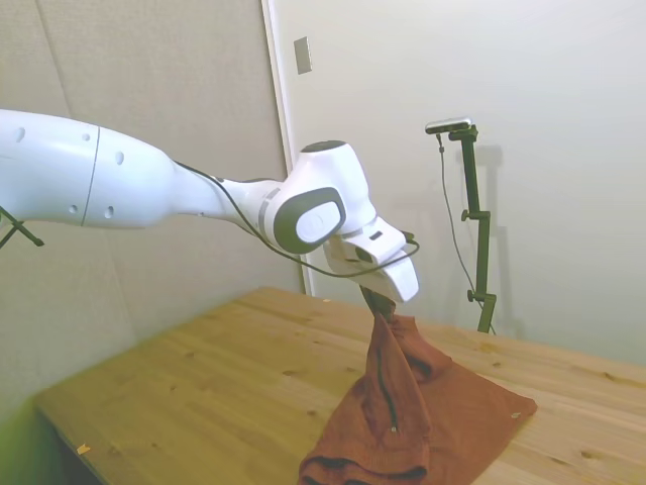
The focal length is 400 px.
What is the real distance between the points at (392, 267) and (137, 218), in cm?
34.5
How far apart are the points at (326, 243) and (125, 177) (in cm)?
38.0
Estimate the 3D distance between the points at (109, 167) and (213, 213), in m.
0.206
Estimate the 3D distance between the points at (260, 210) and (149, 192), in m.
0.175
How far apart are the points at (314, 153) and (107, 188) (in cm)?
26.7
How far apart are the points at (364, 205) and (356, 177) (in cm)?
4.8
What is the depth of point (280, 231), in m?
0.537
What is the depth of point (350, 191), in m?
0.580
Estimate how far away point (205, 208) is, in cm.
58.0
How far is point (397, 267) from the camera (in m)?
0.592
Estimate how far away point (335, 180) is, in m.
0.566
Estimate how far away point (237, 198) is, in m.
0.612
